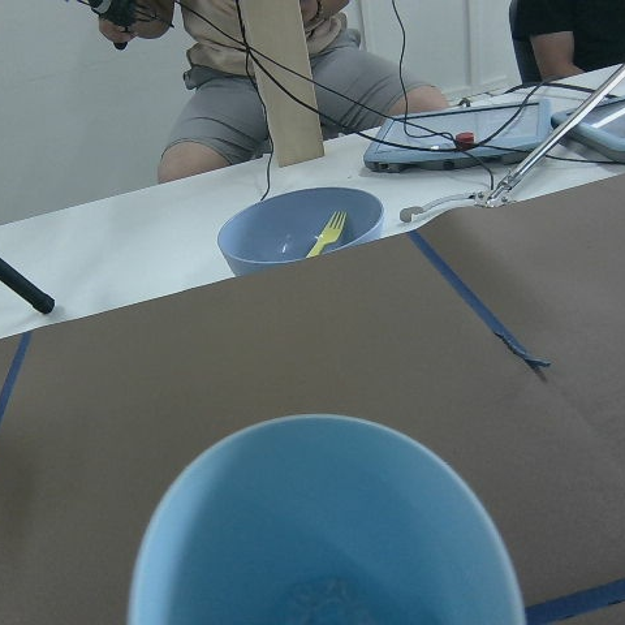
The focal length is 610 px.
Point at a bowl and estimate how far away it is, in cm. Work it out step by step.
Pixel: (276, 231)
Endpoints: (218, 246), (381, 203)
Size in the image = √((381 - 218)² + (246 - 203)²) = 169 px
Actual size ≈ 19.5 cm
Distance from the camera = focal length · actual size / size in the image = 610 · 19.5 / 169 = 70.4 cm
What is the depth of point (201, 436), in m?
0.426
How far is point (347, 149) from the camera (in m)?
1.152
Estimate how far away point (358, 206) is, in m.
0.739
